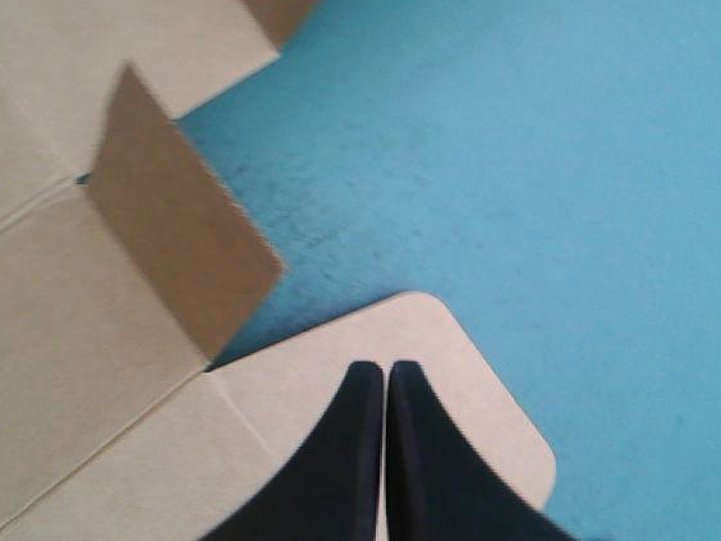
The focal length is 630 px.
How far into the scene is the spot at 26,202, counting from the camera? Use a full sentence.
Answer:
Looking through the camera, the spot at 26,202 is about 0.264 metres away.
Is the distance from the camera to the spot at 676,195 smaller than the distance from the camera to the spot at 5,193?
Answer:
Nope.
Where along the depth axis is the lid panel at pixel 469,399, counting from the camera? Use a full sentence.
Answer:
The z-distance from the camera to the lid panel at pixel 469,399 is 0.304 metres.
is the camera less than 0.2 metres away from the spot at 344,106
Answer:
Nope.
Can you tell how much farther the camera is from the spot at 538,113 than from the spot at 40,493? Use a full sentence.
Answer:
The spot at 538,113 is farther from the camera than the spot at 40,493 by 0.049 metres.
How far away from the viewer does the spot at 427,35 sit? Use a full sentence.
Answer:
From the lens, the spot at 427,35 is about 0.301 metres away.
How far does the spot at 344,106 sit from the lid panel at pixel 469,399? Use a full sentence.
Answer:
A straight line from the lid panel at pixel 469,399 to the spot at 344,106 would be 0.151 metres long.
